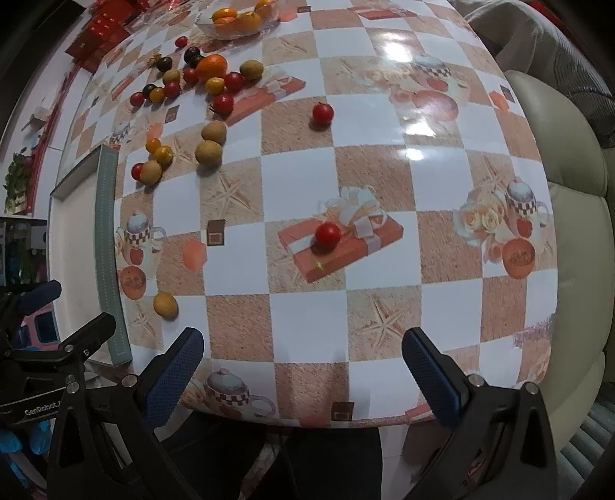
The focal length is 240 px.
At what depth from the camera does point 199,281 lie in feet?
0.713

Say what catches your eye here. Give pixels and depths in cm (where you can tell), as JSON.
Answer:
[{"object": "cream sofa", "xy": [569, 160]}, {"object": "red cherry tomato", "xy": [328, 236], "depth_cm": 18.2}, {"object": "tan fruit", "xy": [164, 303], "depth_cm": 20.4}]

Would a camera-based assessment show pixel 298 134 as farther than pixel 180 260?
No

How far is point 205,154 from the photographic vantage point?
188 mm

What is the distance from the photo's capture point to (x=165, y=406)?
65mm

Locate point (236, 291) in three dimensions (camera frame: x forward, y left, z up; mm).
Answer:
(211, 60, -27)

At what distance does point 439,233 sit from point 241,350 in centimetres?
21.0

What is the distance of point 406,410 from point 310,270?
165 millimetres

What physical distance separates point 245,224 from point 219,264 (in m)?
0.045

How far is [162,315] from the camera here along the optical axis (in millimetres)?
204

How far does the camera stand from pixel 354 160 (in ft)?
0.627

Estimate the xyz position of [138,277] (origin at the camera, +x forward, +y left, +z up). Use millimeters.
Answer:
(231, 192, -17)

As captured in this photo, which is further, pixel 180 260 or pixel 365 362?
pixel 180 260

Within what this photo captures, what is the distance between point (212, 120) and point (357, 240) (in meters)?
0.199

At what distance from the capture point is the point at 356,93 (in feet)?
0.617

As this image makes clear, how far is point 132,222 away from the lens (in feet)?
0.756

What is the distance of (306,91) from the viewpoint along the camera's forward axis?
196mm
